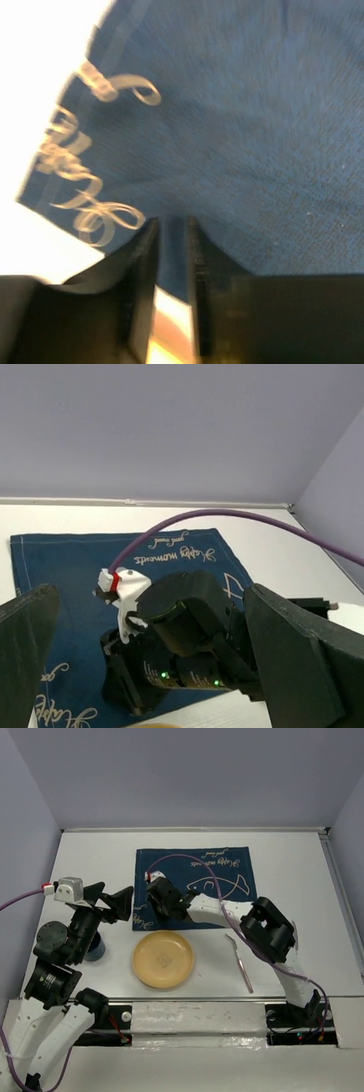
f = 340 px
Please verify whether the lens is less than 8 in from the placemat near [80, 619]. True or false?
False.
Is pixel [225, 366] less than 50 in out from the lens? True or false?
True.
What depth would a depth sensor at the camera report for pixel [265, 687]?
I'd estimate 4.9 in.
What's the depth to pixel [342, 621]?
It's 11.0 in away.
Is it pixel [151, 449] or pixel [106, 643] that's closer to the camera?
I'd say pixel [106, 643].
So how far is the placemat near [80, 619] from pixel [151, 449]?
Straight line: 16.1 in.
